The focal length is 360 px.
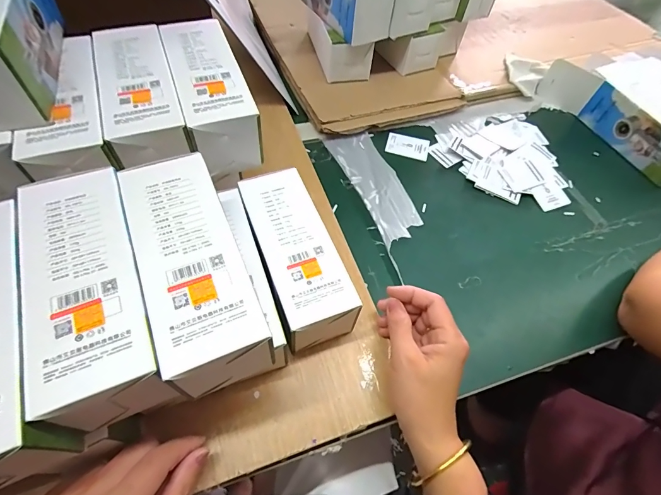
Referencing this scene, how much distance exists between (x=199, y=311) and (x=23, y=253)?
0.137 metres

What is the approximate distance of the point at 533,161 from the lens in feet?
1.828

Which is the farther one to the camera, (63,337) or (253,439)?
(253,439)

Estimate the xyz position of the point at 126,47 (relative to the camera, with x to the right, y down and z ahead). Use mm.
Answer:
(-223, -218, 391)

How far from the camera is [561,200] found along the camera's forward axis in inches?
20.81

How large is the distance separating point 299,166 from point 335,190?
5.9 cm

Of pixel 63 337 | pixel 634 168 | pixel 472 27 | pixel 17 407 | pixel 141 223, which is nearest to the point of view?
pixel 17 407

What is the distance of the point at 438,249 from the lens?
0.464m

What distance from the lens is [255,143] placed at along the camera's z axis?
376 millimetres

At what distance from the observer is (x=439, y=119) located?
0.603 meters

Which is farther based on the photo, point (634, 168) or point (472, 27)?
point (472, 27)

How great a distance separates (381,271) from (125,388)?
0.990 ft

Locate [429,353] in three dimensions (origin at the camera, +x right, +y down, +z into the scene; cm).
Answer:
(8.9, 9.5, 32.3)

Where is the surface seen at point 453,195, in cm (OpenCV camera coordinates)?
(17.9, -7.6, 52.6)

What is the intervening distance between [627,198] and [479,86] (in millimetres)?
300

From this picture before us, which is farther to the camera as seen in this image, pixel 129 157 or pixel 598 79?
pixel 598 79

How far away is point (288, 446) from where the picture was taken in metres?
0.323

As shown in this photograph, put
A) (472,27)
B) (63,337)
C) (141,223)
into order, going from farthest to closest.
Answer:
(472,27)
(141,223)
(63,337)

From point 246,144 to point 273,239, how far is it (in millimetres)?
105

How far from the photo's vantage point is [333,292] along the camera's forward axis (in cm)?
33.0

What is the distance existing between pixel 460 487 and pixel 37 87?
48.7 centimetres

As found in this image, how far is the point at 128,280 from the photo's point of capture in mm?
241

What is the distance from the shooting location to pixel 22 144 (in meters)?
0.307
